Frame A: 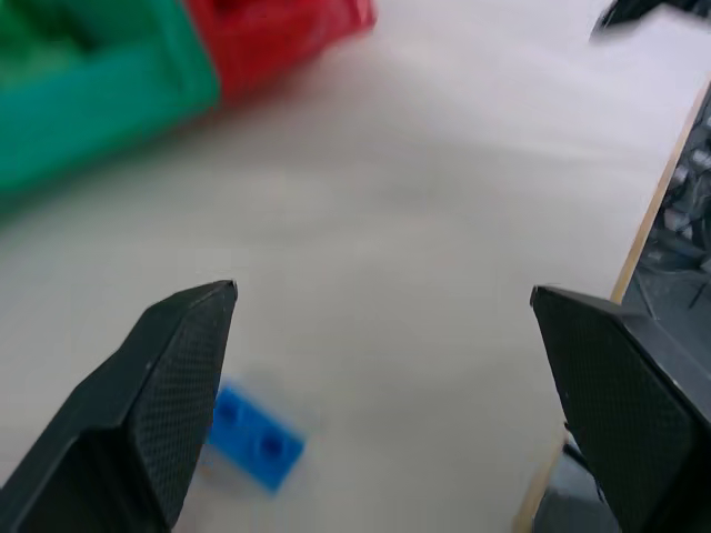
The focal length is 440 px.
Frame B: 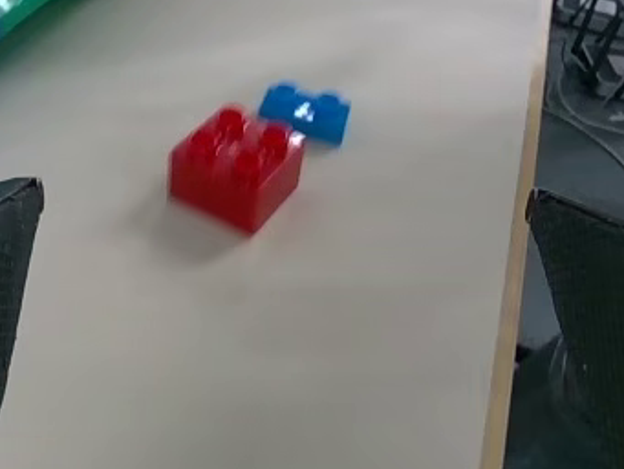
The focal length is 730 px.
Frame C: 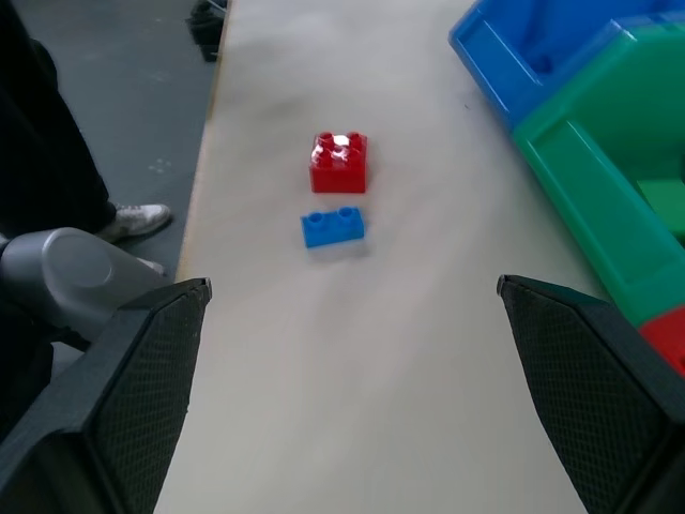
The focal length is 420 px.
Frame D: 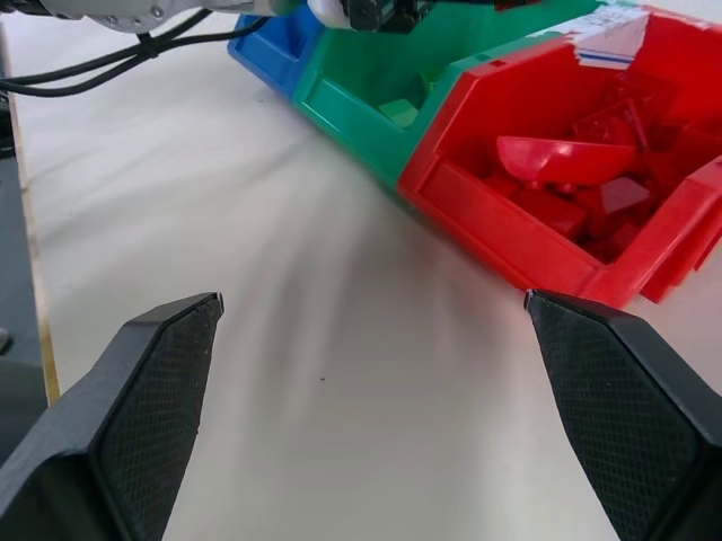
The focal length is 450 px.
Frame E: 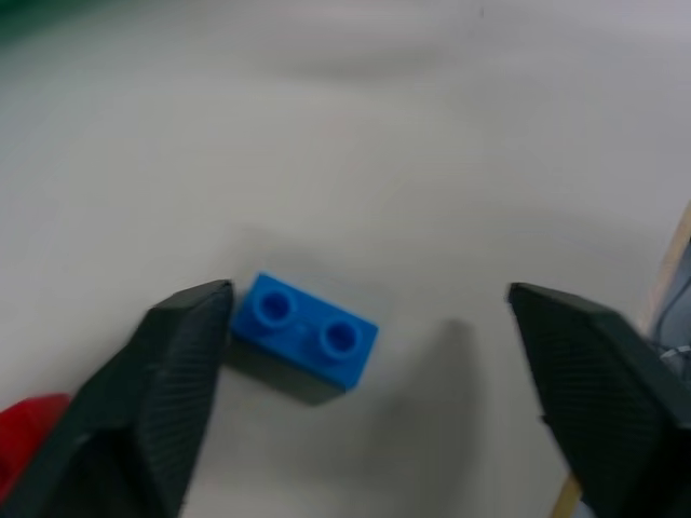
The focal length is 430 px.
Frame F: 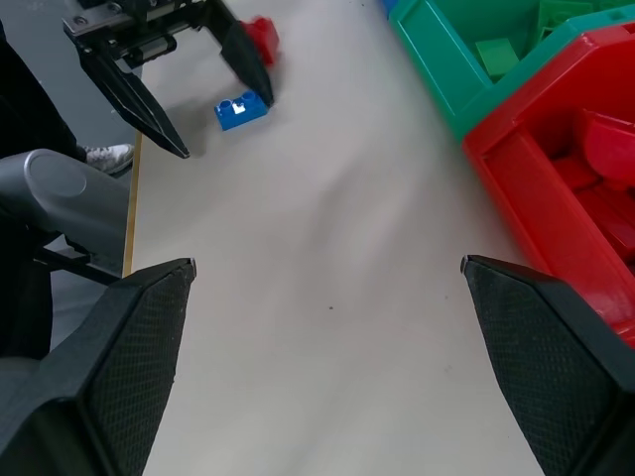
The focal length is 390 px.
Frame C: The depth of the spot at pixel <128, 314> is 7.3 cm.
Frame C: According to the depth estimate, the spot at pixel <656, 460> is 5.7 cm from the camera.
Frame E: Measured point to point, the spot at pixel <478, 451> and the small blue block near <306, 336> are 4.8 cm apart.
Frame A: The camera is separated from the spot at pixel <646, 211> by 25.2 cm.
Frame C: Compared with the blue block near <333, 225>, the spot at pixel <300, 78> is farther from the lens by 11.6 cm.
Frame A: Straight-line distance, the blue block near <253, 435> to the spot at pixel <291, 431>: 1.1 cm.
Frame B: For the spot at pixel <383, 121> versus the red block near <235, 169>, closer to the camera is the red block near <235, 169>.
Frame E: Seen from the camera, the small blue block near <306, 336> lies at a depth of 9.5 cm.
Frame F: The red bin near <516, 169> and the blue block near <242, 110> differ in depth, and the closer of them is the red bin.
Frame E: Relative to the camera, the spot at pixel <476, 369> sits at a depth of 10.6 cm.
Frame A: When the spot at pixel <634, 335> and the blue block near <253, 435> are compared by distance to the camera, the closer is the spot at pixel <634, 335>.
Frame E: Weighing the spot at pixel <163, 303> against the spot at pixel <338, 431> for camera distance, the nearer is the spot at pixel <163, 303>.
